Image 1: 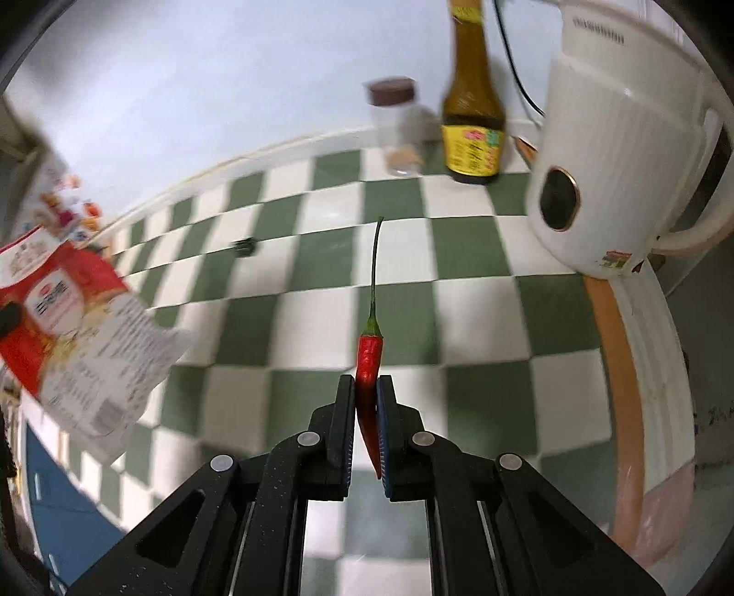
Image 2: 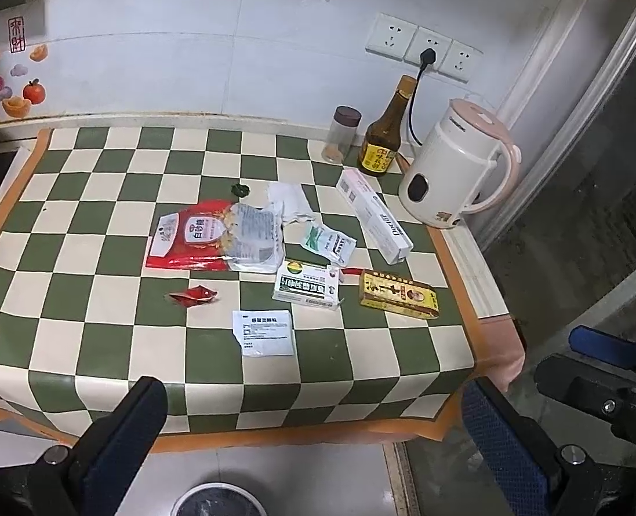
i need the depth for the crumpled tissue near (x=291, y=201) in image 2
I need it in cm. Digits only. 66.9
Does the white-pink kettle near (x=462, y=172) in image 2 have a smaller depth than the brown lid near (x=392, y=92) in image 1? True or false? False.
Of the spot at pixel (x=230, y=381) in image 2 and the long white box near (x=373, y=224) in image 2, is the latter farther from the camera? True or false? True.
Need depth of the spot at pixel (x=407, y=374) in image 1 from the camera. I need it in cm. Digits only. 23.3
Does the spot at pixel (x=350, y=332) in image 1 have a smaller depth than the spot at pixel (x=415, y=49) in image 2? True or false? True.
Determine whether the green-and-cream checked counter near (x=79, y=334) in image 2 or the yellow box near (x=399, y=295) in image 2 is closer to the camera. green-and-cream checked counter
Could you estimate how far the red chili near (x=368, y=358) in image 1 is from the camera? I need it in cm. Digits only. 11.4
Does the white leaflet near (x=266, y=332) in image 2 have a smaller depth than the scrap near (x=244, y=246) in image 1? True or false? False.
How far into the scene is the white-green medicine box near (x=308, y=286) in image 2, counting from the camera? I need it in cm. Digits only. 53.2
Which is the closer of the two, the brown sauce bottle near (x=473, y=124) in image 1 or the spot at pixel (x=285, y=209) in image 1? brown sauce bottle near (x=473, y=124) in image 1
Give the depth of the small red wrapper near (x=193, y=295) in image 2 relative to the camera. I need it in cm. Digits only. 49.1
